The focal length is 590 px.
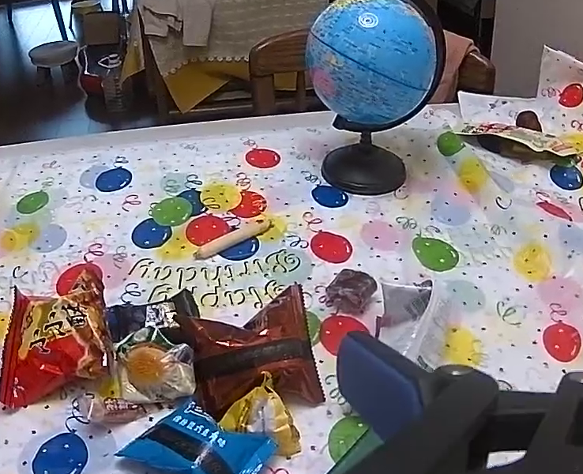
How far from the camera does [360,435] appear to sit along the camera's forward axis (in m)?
0.390

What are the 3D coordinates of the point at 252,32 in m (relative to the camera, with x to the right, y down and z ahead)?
(-0.126, -0.735, 2.047)

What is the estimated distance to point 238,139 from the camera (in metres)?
0.736

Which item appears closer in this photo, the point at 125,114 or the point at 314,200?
the point at 314,200

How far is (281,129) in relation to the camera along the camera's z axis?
758mm

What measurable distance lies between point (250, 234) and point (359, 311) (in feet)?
0.465

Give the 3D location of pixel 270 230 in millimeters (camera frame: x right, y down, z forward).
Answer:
(-20, -7, 579)

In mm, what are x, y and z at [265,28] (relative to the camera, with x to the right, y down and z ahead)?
(-76, -750, 2049)

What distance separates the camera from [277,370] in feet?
1.266

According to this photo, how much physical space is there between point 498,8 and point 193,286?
1.098 meters

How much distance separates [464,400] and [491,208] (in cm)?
54.4

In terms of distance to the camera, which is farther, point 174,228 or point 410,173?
point 410,173

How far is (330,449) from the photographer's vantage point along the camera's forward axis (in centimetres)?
38.3

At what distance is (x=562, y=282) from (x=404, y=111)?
0.230 m

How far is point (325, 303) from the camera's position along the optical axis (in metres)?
0.498

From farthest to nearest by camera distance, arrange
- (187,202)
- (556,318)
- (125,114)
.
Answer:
(125,114), (187,202), (556,318)

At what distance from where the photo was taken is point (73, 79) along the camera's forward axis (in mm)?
2894

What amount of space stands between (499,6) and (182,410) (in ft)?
4.007

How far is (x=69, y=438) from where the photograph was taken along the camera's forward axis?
1.229 ft

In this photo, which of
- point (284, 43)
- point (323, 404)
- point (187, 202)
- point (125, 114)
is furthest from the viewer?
point (125, 114)

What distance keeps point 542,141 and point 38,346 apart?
0.594 metres

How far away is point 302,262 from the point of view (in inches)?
21.30

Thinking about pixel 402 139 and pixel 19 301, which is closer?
pixel 19 301
